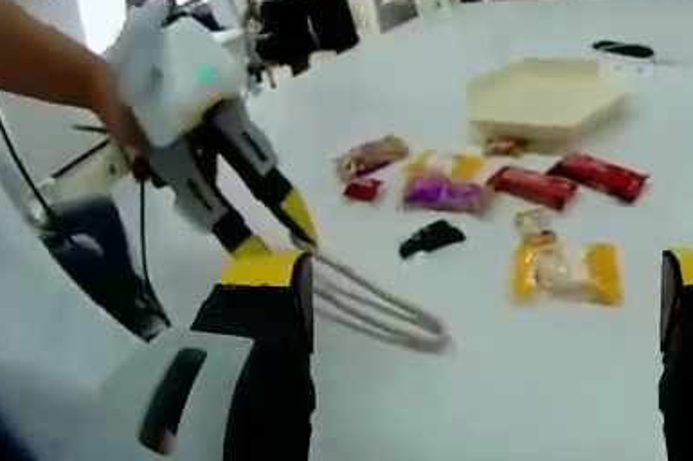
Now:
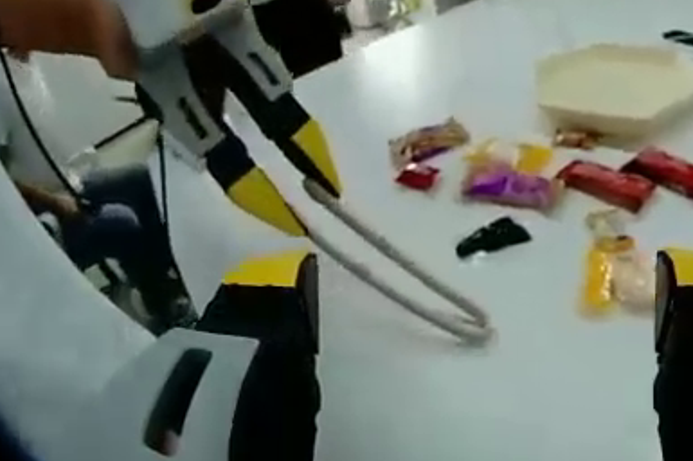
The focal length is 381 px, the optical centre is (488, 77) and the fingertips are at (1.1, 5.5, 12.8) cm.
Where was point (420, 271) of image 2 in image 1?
[381, 290]
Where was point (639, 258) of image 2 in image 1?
[561, 249]
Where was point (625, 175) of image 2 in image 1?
[551, 178]
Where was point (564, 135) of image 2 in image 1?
[494, 145]
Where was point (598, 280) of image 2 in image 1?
[524, 270]
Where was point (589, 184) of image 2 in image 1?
[517, 187]
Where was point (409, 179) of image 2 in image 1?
[355, 191]
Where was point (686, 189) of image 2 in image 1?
[607, 188]
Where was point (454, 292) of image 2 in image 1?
[413, 306]
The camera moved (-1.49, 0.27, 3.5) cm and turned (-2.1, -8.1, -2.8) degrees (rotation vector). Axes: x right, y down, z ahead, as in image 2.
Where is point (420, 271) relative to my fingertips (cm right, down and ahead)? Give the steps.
Same point in image 1: (381, 290)
Lens distortion: too large to triangulate
Estimated depth ≈ 20.5 cm
Right of the camera ≈ -4.0 cm
Down from the camera ≈ 11.6 cm
Offset = (right, down, depth) - fingertips = (-4.0, 11.6, 20.5) - (1.1, 5.5, 12.8) = (-5.1, 6.1, 7.7) cm
Is that point where the fingertips would close? no
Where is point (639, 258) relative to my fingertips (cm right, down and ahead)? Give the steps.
Same point in image 1: (561, 249)
Lens distortion: too large to triangulate
Estimated depth ≈ 20.5 cm
Right of the camera ≈ 9.5 cm
Down from the camera ≈ 11.3 cm
Offset = (right, down, depth) - fingertips = (9.5, 11.3, 20.5) - (1.1, 5.5, 12.8) = (8.4, 5.8, 7.7) cm
Is that point where the fingertips would close? no
